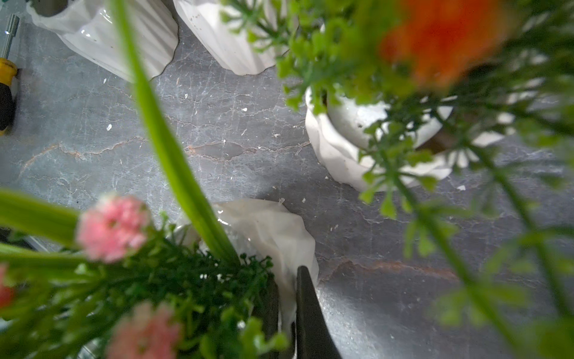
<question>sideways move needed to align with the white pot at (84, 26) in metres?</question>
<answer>Should be 0.163 metres to the left.</answer>
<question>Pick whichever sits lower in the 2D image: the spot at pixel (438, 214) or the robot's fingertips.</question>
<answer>The robot's fingertips are lower in the 2D image.</answer>
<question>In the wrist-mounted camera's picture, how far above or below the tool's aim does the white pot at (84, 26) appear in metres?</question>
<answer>Just 0.115 metres up.</answer>
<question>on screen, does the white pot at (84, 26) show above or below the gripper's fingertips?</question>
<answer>The white pot at (84, 26) appears above the gripper's fingertips in the shot.</answer>
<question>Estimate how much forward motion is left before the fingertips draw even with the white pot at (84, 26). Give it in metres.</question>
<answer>Approx. 0.132 metres.</answer>
